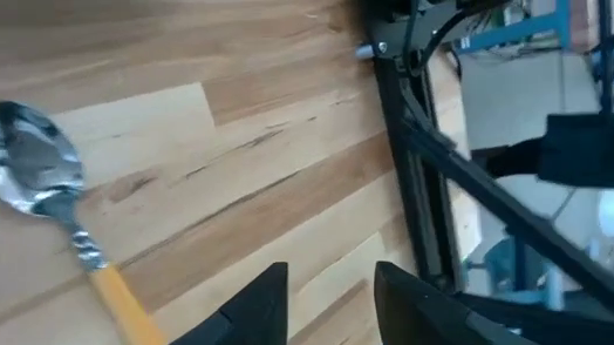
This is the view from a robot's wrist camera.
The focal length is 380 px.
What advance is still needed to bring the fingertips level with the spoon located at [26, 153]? 0.095 m
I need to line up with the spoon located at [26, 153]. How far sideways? left by 0.152 m
